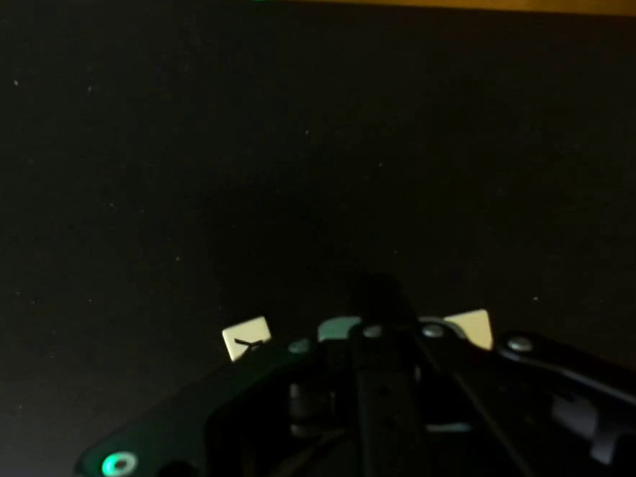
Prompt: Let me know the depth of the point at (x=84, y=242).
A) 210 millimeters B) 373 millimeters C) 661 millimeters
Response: A) 210 millimeters

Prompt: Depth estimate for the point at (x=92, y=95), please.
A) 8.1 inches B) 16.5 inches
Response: A) 8.1 inches

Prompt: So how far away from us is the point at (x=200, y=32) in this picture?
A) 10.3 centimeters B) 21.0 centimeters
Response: B) 21.0 centimeters

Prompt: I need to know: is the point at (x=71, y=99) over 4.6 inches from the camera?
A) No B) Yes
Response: B) Yes

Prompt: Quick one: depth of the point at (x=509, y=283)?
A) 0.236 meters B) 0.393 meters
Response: A) 0.236 meters

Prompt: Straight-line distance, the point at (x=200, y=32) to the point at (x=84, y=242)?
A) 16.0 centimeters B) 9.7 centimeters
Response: B) 9.7 centimeters

